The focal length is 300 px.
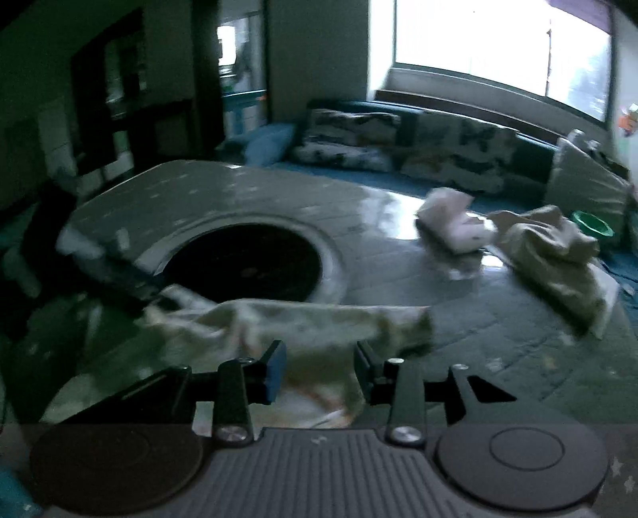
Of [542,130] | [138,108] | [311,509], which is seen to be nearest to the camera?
[311,509]

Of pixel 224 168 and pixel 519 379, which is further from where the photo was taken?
pixel 224 168

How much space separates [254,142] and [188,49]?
1.64m

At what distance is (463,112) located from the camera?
1670mm

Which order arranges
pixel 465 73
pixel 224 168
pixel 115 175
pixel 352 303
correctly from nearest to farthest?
pixel 352 303 → pixel 224 168 → pixel 465 73 → pixel 115 175

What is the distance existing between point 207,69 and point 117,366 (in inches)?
112.80

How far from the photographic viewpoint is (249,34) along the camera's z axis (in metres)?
2.98

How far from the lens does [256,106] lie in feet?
10.52

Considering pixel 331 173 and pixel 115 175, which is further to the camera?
pixel 115 175

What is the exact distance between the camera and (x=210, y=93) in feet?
7.46

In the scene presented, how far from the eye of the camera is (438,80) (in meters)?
1.83

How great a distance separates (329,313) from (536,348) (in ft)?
0.79

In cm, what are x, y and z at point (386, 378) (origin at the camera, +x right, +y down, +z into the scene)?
(2.3, 3.4, 9.3)

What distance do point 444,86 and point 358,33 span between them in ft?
2.73

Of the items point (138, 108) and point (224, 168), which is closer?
point (224, 168)

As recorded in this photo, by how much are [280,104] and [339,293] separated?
2115 millimetres

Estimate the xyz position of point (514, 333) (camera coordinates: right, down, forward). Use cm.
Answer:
(22.3, 6.5, 28.1)

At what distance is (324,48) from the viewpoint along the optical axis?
5.230 feet

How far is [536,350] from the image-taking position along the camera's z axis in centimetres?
25.9

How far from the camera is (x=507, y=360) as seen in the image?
25.4 centimetres

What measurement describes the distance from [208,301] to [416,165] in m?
1.57

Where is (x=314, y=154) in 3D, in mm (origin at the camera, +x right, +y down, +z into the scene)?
(-29, -710, 1624)

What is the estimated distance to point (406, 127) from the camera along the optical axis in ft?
5.17
